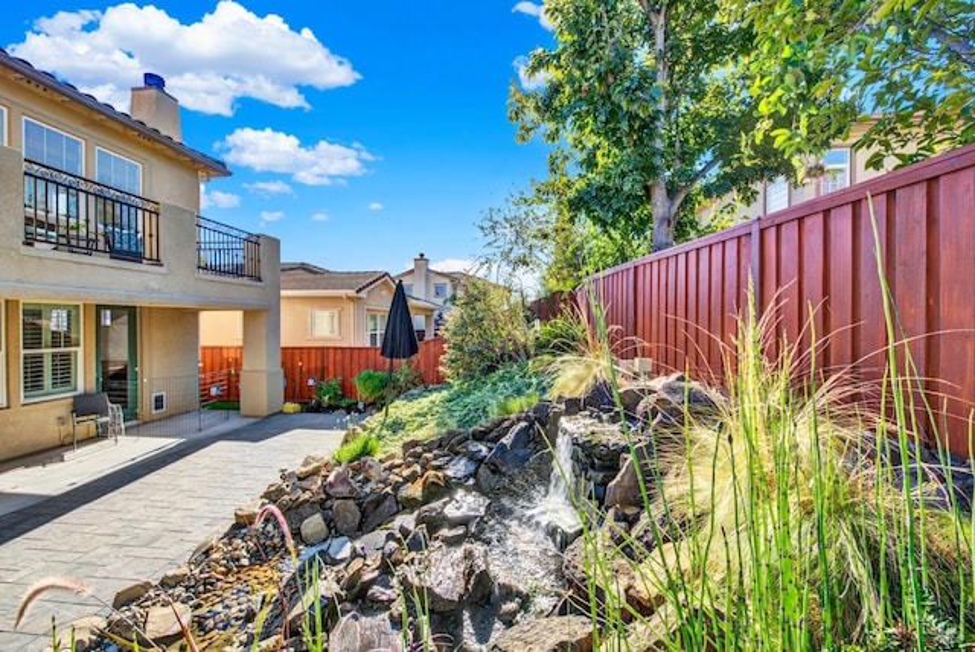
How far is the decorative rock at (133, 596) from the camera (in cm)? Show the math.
Edges: (111, 604), (153, 582)
Real size ≈ 37.4 cm
Size in the image = √((153 − 111)² + (604 − 582)²) = 47 px
Focal length ≈ 500 px
Distance from the camera = focal length × real size ÷ size in the image = 500 × 37.4 ÷ 47 = 397.9 cm
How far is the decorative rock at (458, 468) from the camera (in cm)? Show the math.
Edges: (469, 458), (451, 480)
Real size ≈ 28.5 cm
Size in the image = √((469 − 451)² + (480 − 458)²) = 28 px
Distance from the camera = focal length × real size ÷ size in the image = 500 × 28.5 ÷ 28 = 508.9 cm
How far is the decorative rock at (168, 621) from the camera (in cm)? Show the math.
Edges: (144, 621), (190, 621)
Real size ≈ 32.9 cm
Size in the image = 190 − 144 = 46 px
Distance from the camera = focal length × real size ÷ size in the image = 500 × 32.9 ÷ 46 = 357.6 cm
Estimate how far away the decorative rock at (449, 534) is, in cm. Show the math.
Edges: (436, 538), (467, 534)
Real size ≈ 24.6 cm
Size in the image = √((467 − 436)² + (538 − 534)²) = 31 px
Distance from the camera = focal length × real size ÷ size in the image = 500 × 24.6 ÷ 31 = 396.8 cm
